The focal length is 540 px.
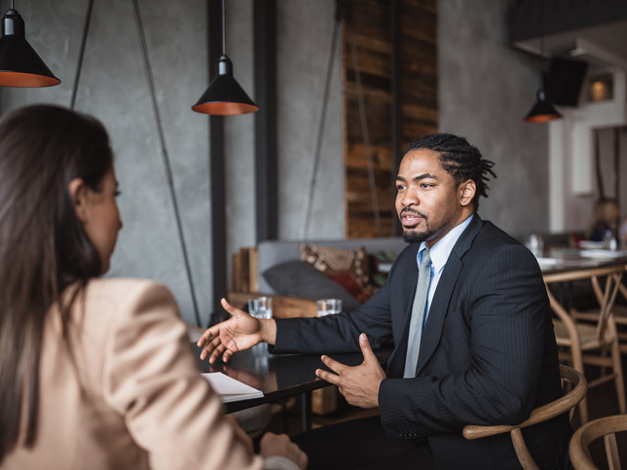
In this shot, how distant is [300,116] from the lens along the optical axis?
4.65 meters

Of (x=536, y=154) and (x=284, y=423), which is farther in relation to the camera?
(x=536, y=154)

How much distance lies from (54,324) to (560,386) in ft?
4.31

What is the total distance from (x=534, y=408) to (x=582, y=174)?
8.01 m

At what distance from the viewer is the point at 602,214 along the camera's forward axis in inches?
272

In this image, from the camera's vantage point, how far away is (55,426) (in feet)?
2.40

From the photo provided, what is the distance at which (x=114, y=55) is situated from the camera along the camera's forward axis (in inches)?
139

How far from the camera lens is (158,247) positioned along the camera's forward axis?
12.3ft

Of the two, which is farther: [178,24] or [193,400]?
[178,24]

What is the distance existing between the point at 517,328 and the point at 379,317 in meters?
0.60

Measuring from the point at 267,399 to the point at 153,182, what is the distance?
9.06ft

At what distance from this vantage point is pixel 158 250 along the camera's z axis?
376 cm

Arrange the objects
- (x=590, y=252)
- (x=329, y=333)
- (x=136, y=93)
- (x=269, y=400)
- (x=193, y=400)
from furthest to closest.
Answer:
(x=590, y=252) → (x=136, y=93) → (x=329, y=333) → (x=269, y=400) → (x=193, y=400)

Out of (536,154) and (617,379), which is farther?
(536,154)

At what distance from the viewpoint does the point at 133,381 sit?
724 mm

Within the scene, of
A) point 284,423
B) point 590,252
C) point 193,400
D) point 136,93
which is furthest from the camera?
point 590,252

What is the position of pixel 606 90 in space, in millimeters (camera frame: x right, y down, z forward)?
(5084, -2503, 9215)

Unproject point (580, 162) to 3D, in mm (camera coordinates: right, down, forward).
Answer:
(4207, -1149, 8354)

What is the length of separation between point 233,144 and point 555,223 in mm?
5928

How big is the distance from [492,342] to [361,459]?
52 centimetres

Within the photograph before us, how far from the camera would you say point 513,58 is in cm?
744

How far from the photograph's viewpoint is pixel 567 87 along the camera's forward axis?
7.83 meters

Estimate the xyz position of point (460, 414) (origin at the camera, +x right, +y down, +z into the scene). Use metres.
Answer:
(0.36, 0.44, 1.30)
